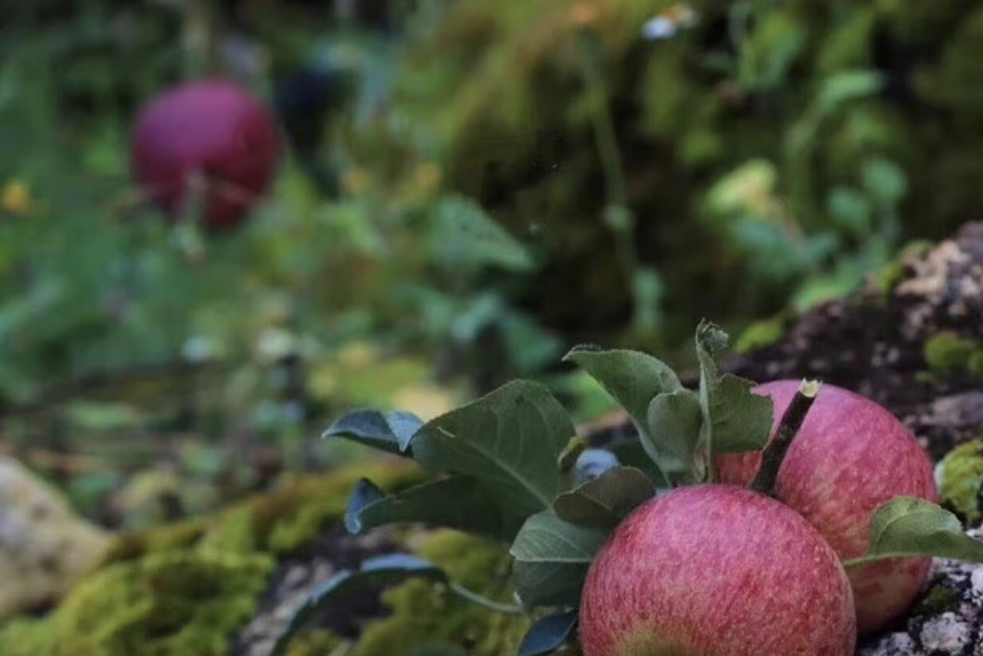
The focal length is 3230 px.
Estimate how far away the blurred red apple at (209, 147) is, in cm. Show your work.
Edge pixels: (131, 153), (280, 153)
Real size ≈ 8.8 cm
Size in pixels = 280 - 131 = 149 px
Depth = focal length × real size / size in pixels = 3230 × 8.8 / 149 = 190.8 cm
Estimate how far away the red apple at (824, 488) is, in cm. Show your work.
Edge pixels: (753, 389), (928, 577)
Real size ≈ 6.9 cm
Size in pixels = √((928 - 753)² + (577 - 389)²) = 257 px
Depth = focal length × real size / size in pixels = 3230 × 6.9 / 257 = 86.7 cm
